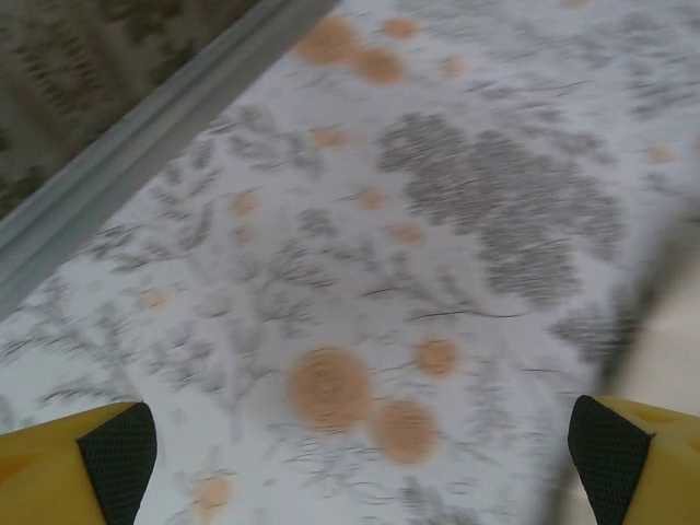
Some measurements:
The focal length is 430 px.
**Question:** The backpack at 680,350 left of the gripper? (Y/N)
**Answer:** N

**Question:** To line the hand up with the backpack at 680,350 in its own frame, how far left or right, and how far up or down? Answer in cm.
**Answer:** right by 16.1 centimetres and down by 5.9 centimetres

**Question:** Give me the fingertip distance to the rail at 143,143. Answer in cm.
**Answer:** about 21.5 centimetres

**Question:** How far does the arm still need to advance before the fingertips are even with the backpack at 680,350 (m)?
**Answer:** about 0.102 metres

